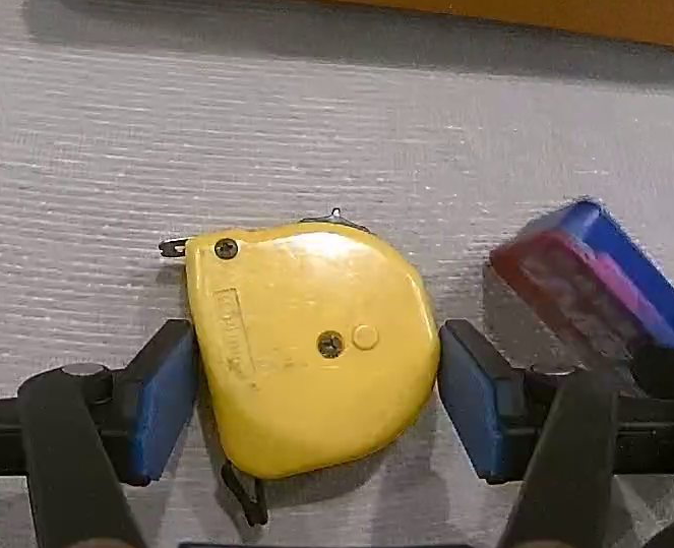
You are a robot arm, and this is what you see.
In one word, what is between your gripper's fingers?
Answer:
Tape-measure
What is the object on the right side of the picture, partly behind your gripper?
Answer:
It is a small blue, pink and dark red box-like object.
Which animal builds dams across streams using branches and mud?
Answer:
Beavers build dams across streams using branches and mud.
Between the surface at (213, 272) and the surface at (47, 518), which is further from where the shot was taken?
Answer:
The surface at (213, 272).
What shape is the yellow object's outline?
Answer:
Rounded, with one squared corner
Is it more than 8.9 centimetres from the camera to the surface at (324, 79)? Return a boolean.
Answer:
True
Which object lies further away from the lens, the yellow tape measure at (311, 352) or the point at (577, 292)?
Answer:
The point at (577, 292).
The surface at (650, 183) vs the surface at (319, 398), which is nearer the lens?
Answer:
The surface at (319, 398).
